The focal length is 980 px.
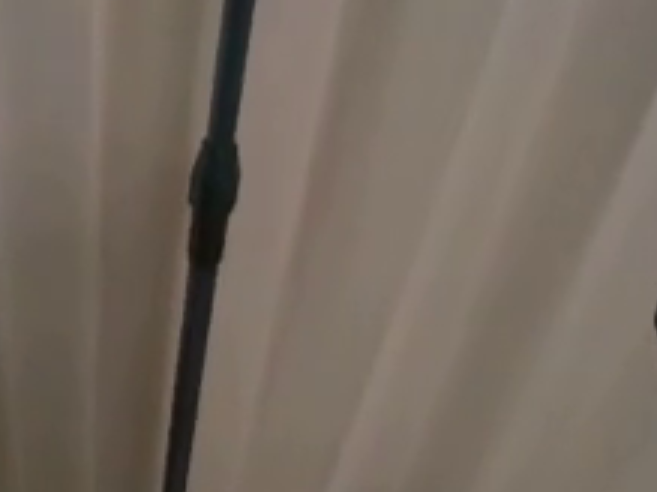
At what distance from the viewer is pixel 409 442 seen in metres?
1.13

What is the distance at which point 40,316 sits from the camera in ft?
3.29

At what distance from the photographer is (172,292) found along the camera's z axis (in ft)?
3.24

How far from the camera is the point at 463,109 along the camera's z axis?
0.84 meters

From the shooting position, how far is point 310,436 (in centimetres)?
112.8

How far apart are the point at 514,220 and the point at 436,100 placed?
0.15m

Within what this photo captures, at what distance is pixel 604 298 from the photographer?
3.201ft

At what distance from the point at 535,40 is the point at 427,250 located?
8.75 inches

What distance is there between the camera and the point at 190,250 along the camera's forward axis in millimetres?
654

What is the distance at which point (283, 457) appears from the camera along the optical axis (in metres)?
1.17

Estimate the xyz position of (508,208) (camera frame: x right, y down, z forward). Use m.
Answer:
(0.164, -0.032, 0.915)

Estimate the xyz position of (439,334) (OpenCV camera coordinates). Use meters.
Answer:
(0.114, 0.094, 1.016)

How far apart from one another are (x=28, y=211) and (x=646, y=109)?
563 mm

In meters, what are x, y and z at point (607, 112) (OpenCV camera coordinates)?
(0.234, -0.110, 0.852)

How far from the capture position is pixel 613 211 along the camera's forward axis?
91.0 cm

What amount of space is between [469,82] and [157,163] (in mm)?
288

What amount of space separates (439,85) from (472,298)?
9.69 inches
